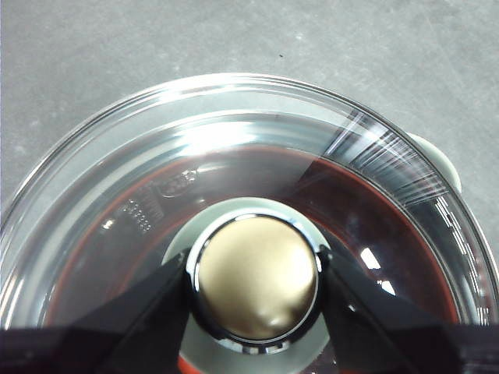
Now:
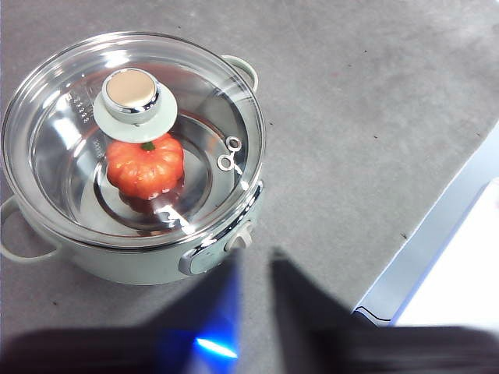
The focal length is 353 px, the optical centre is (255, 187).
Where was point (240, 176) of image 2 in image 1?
out of view
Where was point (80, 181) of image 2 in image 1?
hidden
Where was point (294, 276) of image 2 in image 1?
on the gripper
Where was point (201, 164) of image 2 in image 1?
hidden
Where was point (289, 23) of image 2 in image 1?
[438, 51]
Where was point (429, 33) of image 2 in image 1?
out of view
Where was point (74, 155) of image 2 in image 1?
hidden
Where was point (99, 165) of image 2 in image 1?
hidden
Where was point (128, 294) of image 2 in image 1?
out of view
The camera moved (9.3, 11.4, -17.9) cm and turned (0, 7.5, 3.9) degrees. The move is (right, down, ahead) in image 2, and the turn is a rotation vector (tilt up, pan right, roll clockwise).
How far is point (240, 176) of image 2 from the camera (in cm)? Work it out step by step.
Same point in image 1: out of view, so can't triangulate
Depth by eye ≈ 35.2 cm
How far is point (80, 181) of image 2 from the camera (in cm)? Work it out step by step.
Same point in image 1: hidden, so can't triangulate
Depth by eye ≈ 40.2 cm
